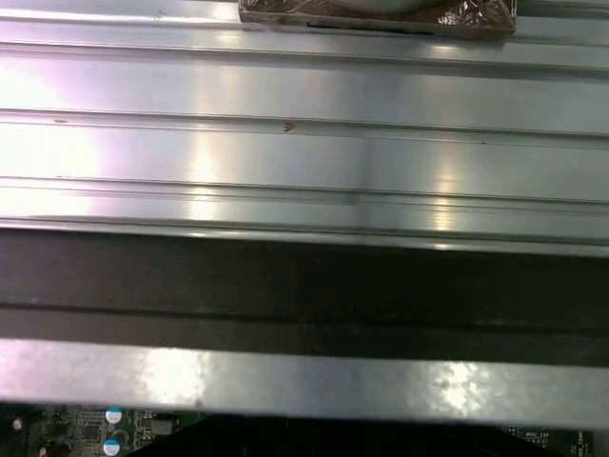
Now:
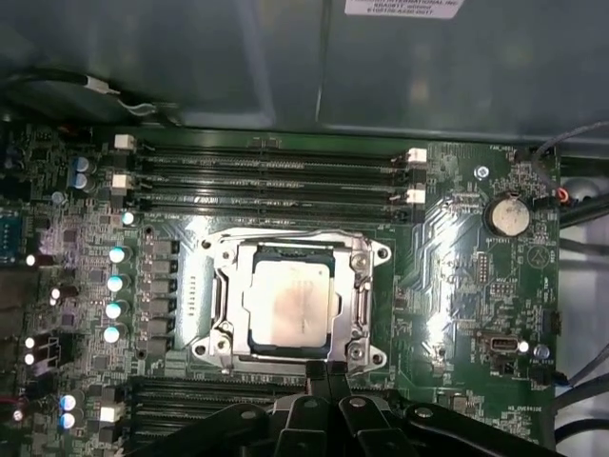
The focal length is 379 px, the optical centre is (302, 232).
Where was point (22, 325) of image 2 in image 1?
out of view
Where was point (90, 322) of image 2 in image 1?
out of view
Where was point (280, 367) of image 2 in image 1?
out of view
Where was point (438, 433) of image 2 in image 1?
on the gripper
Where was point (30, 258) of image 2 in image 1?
[17, 423]
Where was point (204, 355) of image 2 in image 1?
out of view
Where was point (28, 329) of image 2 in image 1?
out of view
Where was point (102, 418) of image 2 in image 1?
out of view
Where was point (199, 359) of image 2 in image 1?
out of view
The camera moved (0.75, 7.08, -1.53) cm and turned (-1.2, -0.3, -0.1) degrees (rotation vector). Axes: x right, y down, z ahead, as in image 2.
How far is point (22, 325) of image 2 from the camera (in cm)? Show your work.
In image 1: out of view, so can't triangulate
Depth by eye ≈ 19.9 cm
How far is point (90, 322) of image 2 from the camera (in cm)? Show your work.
In image 1: out of view, so can't triangulate
Depth by eye ≈ 20.1 cm
